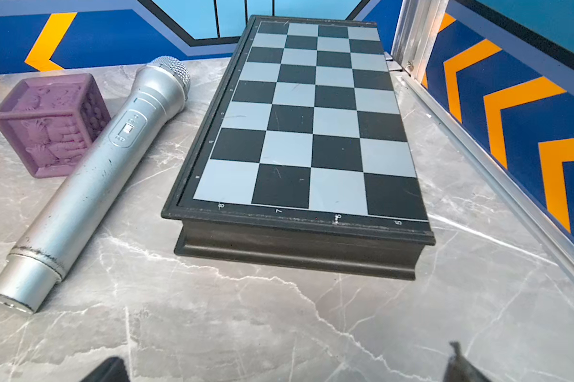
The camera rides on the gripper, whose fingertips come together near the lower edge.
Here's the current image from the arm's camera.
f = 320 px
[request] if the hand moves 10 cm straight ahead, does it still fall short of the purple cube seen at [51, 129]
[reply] yes
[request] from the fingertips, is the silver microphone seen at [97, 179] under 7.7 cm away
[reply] no
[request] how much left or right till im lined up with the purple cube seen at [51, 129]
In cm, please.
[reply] 17.2 cm left
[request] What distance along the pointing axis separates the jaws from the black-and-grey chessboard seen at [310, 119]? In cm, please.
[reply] 19.0 cm
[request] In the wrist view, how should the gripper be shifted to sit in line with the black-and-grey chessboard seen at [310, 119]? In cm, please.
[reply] 1.9 cm right; 2.1 cm up
